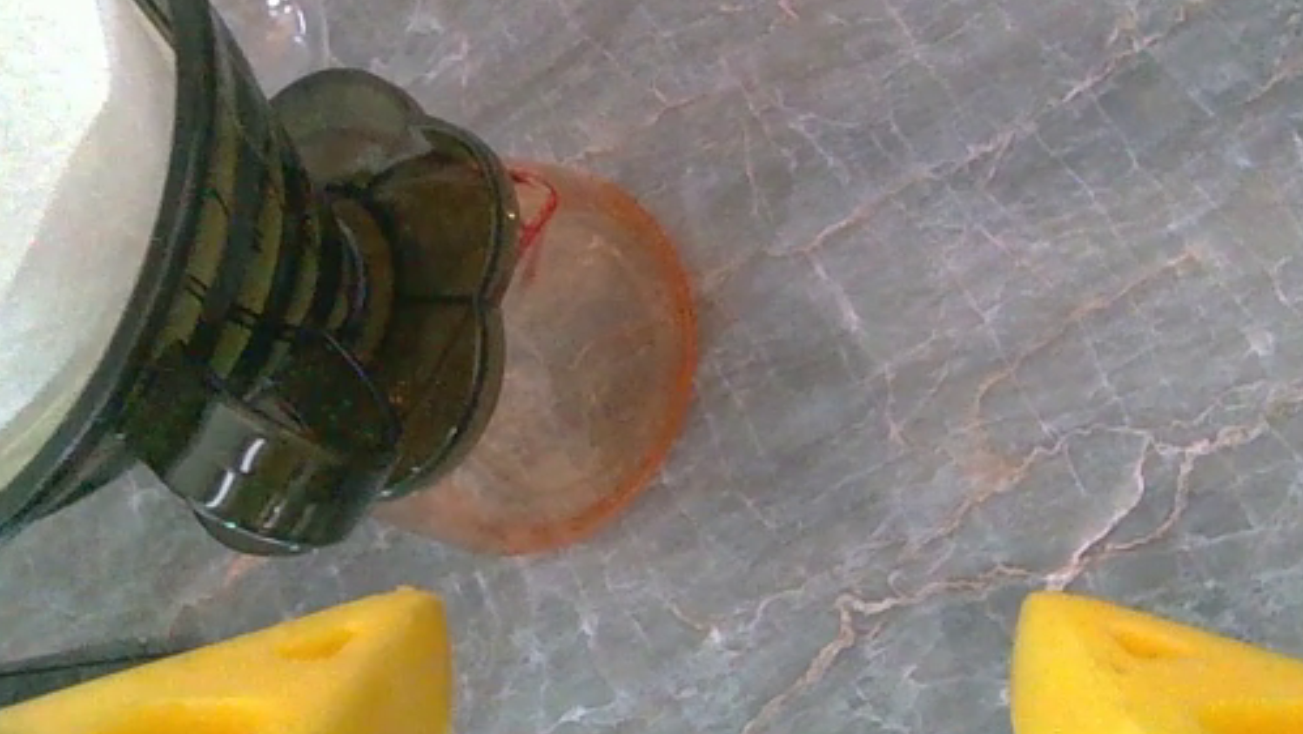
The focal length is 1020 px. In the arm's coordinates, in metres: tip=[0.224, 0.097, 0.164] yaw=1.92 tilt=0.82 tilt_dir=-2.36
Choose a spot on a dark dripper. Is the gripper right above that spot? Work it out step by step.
Dark dripper: pixel (275, 319)
Going straight down, the gripper lands at: (1008, 584)
Offset right in the picture ≈ -0.076 m
Offset up in the picture ≈ 0.039 m
Picture right, in the arm's axes = (cos(yaw), sin(yaw)) = (cos(1.92), sin(1.92)) = (-0.342, 0.940)
Picture up, in the arm's axes = (-sin(yaw), cos(yaw)) = (-0.940, -0.342)
Move = offset right × picture right + offset up × picture up = -0.076 × (-0.342, 0.940) + 0.039 × (-0.940, -0.342) = (-0.011, -0.085) m
Target = tip + move = (0.224, 0.097) + (-0.011, -0.085) = (0.213, 0.012) m
Distance to move = √((-0.011)² + (-0.085)²) = 0.086 m
Lined up (within 0.02 m)? 0.086 ≥ 0.02, so no
